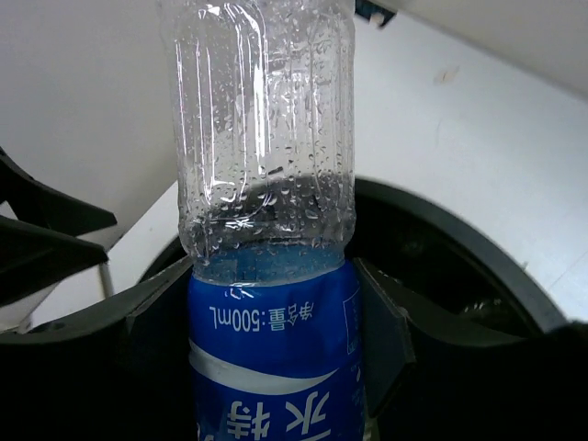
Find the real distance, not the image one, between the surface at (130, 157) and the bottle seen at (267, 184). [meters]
I'd say 0.595 m.
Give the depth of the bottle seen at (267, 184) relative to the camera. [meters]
About 0.106 m from the camera.
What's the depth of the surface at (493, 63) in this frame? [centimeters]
The surface at (493, 63) sits about 43.3 cm away.
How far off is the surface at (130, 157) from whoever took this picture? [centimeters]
Roughly 62.1 cm.
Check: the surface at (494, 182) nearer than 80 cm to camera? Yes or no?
yes
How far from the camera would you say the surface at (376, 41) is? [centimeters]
About 56.8 cm.
